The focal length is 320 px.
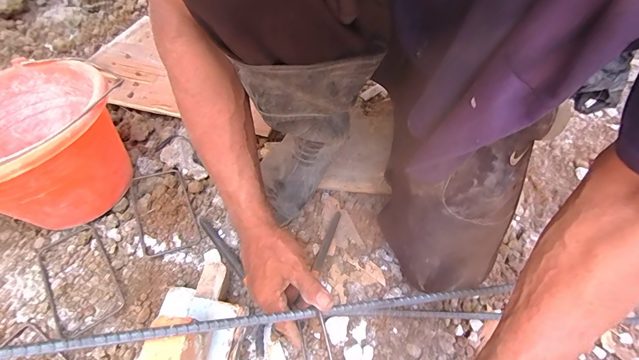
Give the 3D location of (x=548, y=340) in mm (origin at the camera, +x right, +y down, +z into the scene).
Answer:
(194, 136, 269)

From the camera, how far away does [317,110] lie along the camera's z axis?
1.243 feet

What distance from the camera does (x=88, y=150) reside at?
41.1cm

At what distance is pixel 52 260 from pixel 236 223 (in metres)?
0.297

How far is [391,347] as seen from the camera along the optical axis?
0.460 m

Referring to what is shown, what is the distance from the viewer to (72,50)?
0.745 metres

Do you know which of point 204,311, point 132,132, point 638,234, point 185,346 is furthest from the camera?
point 132,132

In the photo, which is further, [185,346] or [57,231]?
[57,231]

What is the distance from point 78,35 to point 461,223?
93.3 cm

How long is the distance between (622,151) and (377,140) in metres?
0.406

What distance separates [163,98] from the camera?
64.0 cm

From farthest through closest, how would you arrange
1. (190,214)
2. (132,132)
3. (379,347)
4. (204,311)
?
(132,132) > (190,214) > (379,347) > (204,311)

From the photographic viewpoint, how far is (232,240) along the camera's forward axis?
49.2 cm

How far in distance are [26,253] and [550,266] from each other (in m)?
0.661

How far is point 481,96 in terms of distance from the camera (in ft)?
0.706

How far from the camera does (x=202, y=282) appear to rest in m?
0.425

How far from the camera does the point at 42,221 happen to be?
0.439 m

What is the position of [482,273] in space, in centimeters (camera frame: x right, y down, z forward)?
(23.0, 13.2, 44.7)

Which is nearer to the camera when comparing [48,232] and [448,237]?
[448,237]

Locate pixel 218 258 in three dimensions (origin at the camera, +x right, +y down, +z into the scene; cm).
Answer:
(-15.2, 11.9, 47.8)

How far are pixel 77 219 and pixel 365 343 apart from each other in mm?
456

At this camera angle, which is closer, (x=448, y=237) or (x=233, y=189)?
(x=233, y=189)

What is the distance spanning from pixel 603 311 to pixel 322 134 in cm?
34.7
